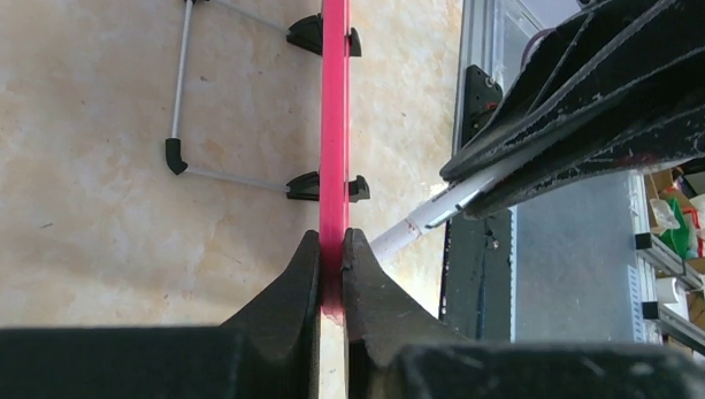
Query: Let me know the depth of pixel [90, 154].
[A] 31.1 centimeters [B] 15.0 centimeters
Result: [A] 31.1 centimeters
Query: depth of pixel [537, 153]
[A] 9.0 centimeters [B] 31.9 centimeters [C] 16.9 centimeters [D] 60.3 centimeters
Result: [C] 16.9 centimeters
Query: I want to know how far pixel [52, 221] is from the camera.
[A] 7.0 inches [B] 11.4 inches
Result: [B] 11.4 inches
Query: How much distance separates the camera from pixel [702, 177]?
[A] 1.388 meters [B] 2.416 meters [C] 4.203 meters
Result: [C] 4.203 meters
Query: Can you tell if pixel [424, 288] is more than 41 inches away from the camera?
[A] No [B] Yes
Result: [A] No
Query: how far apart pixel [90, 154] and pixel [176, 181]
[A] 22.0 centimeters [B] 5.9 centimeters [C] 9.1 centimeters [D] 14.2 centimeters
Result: [B] 5.9 centimeters
